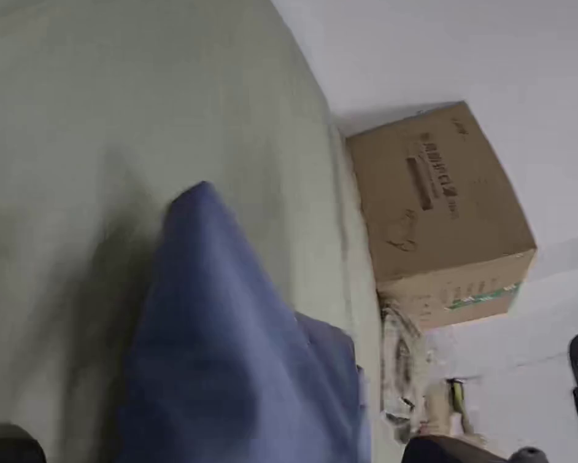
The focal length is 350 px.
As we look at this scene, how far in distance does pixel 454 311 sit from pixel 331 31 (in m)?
1.00

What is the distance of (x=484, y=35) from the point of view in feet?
3.02

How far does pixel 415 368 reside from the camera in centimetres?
84.6

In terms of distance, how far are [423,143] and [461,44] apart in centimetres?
36.9

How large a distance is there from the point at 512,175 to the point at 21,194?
1837 mm

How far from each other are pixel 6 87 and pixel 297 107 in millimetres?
509

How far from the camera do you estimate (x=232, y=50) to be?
337 mm

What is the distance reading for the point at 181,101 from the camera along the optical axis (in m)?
0.21

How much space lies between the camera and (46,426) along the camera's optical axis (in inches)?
2.99

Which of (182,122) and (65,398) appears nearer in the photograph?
(65,398)

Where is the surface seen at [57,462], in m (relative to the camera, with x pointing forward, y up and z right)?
(0.074, -0.070, -0.069)

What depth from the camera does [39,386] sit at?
79 millimetres

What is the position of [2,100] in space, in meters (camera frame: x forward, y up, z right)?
(0.088, 0.050, -0.094)

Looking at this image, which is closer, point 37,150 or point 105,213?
point 37,150

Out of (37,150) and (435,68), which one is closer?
(37,150)

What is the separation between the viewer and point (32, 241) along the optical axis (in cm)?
9.1

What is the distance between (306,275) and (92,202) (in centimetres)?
25.4

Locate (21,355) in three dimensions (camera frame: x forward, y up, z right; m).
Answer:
(0.077, -0.035, -0.078)

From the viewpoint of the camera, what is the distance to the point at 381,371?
753 millimetres

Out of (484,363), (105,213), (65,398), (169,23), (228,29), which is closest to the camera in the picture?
(65,398)

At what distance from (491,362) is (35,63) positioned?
144.73 inches

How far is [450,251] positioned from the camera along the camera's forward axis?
0.93m

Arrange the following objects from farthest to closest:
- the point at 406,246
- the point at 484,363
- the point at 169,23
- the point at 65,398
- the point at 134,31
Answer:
the point at 484,363
the point at 406,246
the point at 169,23
the point at 134,31
the point at 65,398
